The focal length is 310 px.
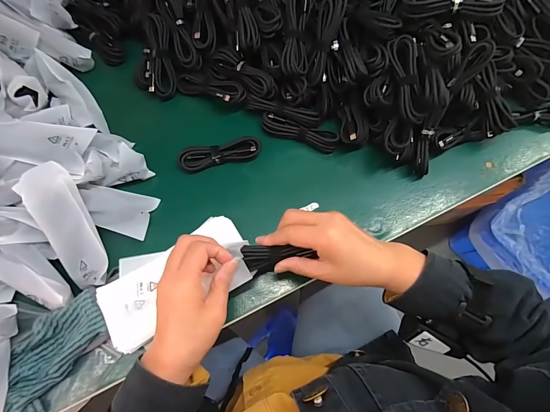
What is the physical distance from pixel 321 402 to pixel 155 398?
0.148 m

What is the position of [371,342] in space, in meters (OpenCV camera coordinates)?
(0.134, 0.190, 0.421)

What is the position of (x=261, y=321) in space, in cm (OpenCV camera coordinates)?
(-4.2, 36.0, 94.6)

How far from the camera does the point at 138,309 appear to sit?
0.347m

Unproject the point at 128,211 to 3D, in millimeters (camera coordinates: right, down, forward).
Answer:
(-181, 7, 382)

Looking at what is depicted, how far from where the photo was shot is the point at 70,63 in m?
0.463

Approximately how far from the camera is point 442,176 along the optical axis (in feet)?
1.421

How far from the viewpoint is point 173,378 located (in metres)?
0.264

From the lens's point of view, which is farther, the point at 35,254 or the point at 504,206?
the point at 504,206

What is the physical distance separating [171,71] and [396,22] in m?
0.313

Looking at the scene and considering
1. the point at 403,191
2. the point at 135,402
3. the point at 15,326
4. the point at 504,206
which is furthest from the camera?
the point at 504,206

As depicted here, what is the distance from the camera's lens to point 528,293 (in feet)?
0.963

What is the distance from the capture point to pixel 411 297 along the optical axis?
309mm

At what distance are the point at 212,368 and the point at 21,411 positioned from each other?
0.735 feet

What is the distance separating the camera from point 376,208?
41.7 cm

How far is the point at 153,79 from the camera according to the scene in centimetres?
45.2

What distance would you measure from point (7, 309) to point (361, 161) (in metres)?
0.457

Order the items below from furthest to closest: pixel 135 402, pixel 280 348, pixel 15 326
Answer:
pixel 280 348
pixel 15 326
pixel 135 402

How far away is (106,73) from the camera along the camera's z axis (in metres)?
0.499

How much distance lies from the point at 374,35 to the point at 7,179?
475mm

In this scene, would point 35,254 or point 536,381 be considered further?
point 35,254

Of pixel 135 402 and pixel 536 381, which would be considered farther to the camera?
pixel 135 402

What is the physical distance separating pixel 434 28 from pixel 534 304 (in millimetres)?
323
